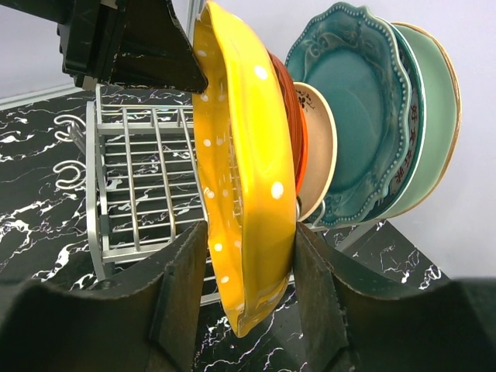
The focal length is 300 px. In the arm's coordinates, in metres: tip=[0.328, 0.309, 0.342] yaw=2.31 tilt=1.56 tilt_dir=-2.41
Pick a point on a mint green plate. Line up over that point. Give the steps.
Mint green plate: at (436, 67)
Where the gripper would land: (247, 228)
Offset right in the image ≈ 0.137 m
Offset up in the image ≈ 0.137 m
Image right, in the arm's axes = (cos(yaw), sin(yaw)) = (cos(2.31), sin(2.31)) = (-0.674, 0.739)
Image up, in the arm's axes = (-sin(yaw), cos(yaw)) = (-0.739, -0.674)
Move = offset right * image right + offset up * image up = 0.137 * (-0.674, 0.739) + 0.137 * (-0.739, -0.674) = (-0.194, 0.009) m
New position = tip + move = (0.328, 0.309) + (-0.194, 0.009) = (0.134, 0.318) m
Length of the move = sqrt((-0.194)^2 + 0.009^2) = 0.194 m
Lined up to begin with (within 0.02 m)? 0.194 >= 0.02, so no
